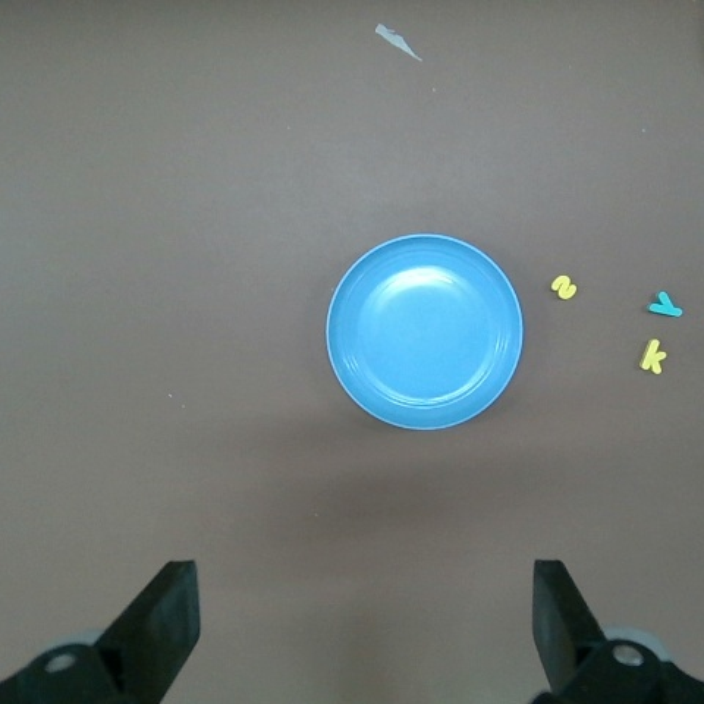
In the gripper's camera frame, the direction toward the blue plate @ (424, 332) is up.
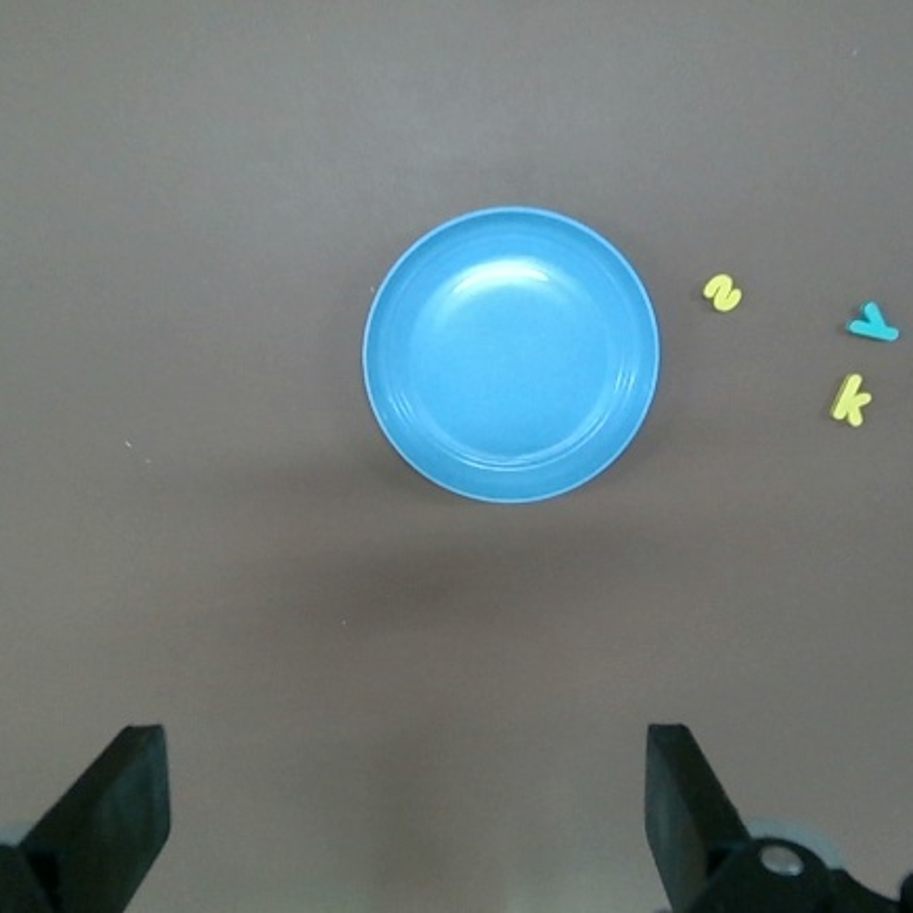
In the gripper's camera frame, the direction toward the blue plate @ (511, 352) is up.
